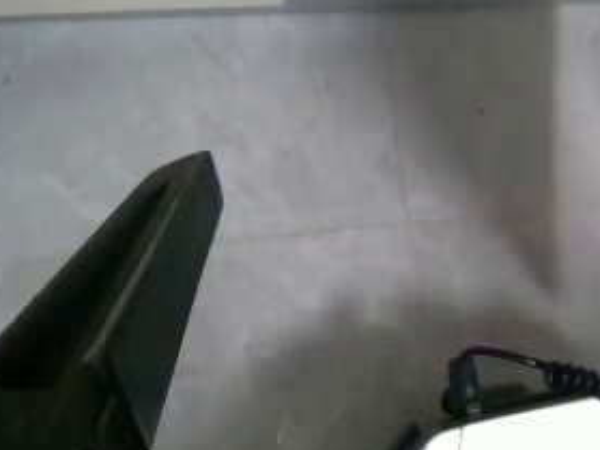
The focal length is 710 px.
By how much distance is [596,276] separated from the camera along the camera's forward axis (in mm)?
800

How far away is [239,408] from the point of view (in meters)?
0.75

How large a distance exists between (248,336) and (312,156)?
21.0 cm

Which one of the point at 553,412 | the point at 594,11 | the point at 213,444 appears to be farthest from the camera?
the point at 594,11

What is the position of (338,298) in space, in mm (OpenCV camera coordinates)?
(44, 79, 775)

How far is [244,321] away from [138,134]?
23.0cm

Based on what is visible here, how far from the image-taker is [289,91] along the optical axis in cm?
81.1

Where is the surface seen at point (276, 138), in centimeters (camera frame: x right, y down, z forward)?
(-2.4, -9.7, 80.1)

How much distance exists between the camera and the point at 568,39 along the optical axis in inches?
33.51

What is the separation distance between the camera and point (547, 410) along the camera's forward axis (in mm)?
518

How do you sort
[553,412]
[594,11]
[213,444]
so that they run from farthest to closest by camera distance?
[594,11] > [213,444] > [553,412]

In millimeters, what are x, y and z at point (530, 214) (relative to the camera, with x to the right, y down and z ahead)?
(275, -13, 809)

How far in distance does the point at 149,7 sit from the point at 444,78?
1.124 ft

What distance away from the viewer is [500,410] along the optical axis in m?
0.53

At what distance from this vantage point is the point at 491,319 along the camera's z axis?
781mm

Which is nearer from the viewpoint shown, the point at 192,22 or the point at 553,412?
the point at 553,412

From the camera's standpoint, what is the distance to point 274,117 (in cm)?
80.5

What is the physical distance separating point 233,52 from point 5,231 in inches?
11.78

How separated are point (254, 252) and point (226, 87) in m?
0.19

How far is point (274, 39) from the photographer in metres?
0.82

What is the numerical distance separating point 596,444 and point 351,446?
29.2cm

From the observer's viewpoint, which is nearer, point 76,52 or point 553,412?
point 553,412
